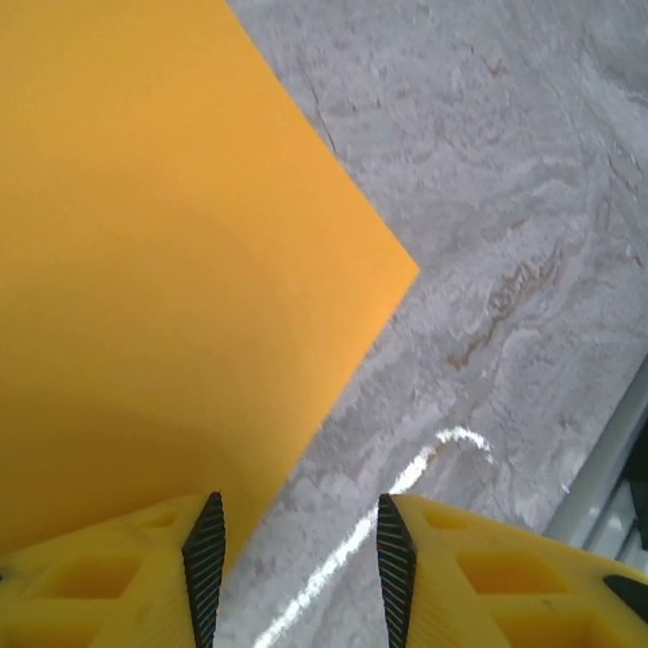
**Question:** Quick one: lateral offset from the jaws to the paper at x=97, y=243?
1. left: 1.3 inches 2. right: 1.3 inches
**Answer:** 1. left: 1.3 inches

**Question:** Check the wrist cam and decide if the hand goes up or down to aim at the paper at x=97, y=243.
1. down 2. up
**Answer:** 2. up

